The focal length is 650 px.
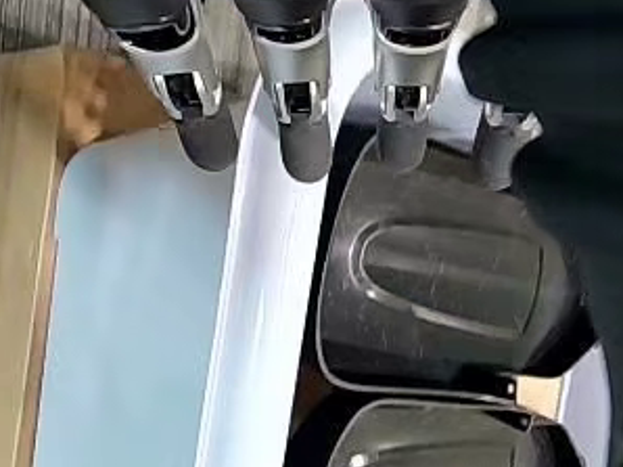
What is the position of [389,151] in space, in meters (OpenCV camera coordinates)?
(0.022, -0.023, 0.185)

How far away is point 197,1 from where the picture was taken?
12.6cm

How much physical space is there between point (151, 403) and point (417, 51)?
0.23 metres

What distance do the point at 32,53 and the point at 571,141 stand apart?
19.88 inches

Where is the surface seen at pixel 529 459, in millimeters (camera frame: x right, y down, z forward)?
(149, 154, 425)

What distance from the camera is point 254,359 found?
0.660 ft

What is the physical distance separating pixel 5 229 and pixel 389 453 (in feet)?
1.09

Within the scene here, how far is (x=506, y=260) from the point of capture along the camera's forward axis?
0.40 meters

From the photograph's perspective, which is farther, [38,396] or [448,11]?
[38,396]

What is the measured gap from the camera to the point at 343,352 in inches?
12.90

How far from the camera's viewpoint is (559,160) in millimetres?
62

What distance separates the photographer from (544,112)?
0.204ft

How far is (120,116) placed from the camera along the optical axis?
1.545 ft

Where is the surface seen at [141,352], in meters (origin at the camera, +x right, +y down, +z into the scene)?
(-0.087, 0.061, 0.332)

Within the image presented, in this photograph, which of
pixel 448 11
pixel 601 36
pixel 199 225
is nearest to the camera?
pixel 601 36

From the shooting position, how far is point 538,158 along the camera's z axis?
0.216 feet

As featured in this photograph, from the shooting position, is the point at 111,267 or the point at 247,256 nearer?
the point at 247,256

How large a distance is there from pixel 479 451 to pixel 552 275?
12.3 centimetres

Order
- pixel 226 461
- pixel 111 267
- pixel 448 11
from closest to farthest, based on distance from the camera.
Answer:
pixel 448 11 < pixel 226 461 < pixel 111 267

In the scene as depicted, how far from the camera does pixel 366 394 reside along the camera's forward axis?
0.31 m

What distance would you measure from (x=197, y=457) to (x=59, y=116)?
311mm

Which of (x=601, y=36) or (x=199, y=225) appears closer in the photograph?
(x=601, y=36)
